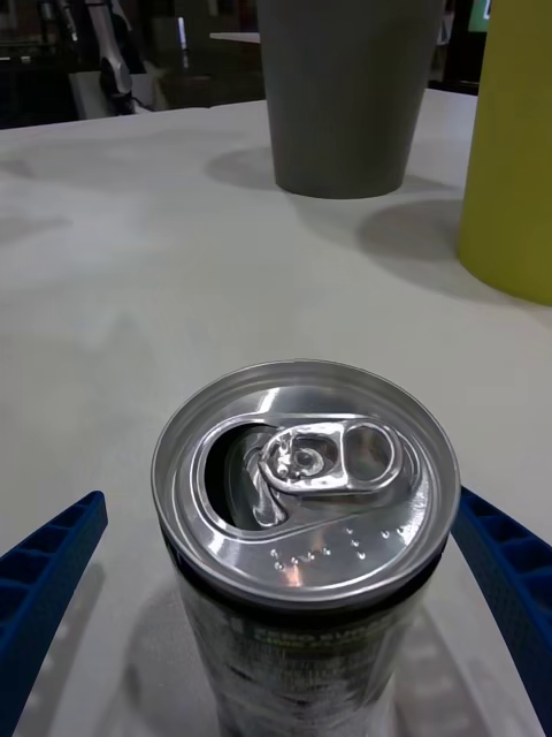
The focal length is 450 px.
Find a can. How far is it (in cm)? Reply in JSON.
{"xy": [299, 538], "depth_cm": 6.8}
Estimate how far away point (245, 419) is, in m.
0.087
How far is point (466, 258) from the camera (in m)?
0.356
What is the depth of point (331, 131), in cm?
45.0
